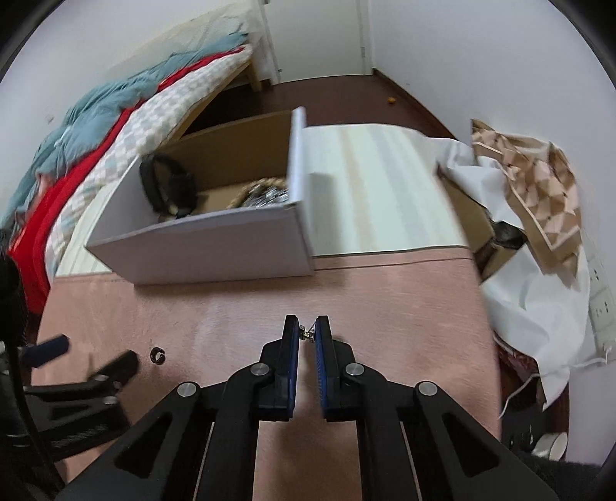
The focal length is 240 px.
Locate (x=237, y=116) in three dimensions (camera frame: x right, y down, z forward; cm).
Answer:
(-47.6, -101.8, 138.3)

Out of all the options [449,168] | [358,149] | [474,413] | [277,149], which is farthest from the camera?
[449,168]

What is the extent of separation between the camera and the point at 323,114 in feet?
3.946

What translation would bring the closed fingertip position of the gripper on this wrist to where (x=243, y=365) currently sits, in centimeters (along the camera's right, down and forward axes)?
(-4.1, 3.0, 1.0)

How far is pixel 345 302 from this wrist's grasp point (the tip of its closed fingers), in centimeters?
3.6

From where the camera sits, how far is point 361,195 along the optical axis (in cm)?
20.0

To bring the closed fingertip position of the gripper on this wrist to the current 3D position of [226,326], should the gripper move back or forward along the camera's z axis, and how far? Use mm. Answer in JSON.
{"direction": "forward", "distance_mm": 26}

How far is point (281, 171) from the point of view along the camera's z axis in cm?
22.1

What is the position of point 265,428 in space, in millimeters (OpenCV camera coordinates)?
(-24, 100, 116)

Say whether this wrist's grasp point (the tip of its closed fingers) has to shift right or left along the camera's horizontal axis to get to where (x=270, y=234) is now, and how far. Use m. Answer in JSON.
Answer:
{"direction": "left", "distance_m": 0.020}

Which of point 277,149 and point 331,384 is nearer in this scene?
point 331,384

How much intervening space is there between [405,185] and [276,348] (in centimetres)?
18.7

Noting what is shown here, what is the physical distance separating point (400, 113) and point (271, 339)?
1.487 meters

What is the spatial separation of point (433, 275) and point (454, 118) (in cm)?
110.1

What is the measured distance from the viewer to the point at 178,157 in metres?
0.197

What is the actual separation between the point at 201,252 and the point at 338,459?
0.494 ft

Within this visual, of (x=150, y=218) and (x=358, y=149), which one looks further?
(x=358, y=149)

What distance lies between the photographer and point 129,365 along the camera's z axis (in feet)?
0.373

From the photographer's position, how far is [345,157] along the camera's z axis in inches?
9.19

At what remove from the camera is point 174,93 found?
579 millimetres

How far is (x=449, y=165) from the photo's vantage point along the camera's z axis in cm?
54.0

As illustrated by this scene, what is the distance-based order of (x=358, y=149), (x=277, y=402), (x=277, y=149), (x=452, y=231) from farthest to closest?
(x=358, y=149) → (x=277, y=149) → (x=452, y=231) → (x=277, y=402)

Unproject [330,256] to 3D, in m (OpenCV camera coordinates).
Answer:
(0.018, -0.004, 0.173)

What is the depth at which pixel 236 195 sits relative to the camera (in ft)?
0.726

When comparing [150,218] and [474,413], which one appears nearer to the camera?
[474,413]

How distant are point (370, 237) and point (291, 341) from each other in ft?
0.368

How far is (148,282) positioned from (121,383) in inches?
4.03
